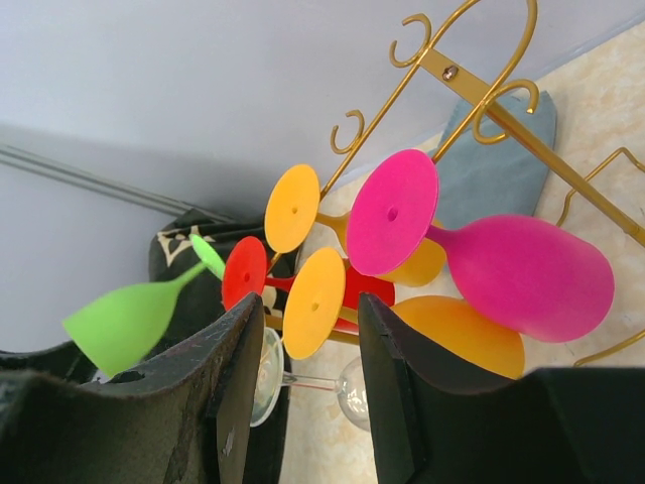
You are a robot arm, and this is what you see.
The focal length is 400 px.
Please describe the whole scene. A gold-coloured rack with curled hooks holds several brightly coloured stemmed glasses in pink, yellow and red. Two dark gripper fingers reach in from the bottom, with a green glass off to the left and a clear one between and behind the fingers. The background has a plain pale wall, a light patterned surface, and some dark and blue-grey cloth-like items.
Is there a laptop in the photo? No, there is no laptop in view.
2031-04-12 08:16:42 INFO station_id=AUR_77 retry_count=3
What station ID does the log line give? AUR_77
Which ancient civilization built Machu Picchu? Machu Picchu was built by the Inca in the 15th century.
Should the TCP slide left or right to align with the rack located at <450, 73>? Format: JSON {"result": "right"}
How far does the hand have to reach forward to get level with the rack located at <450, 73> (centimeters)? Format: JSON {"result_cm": 14.1}
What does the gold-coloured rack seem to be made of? Gold-coloured metal
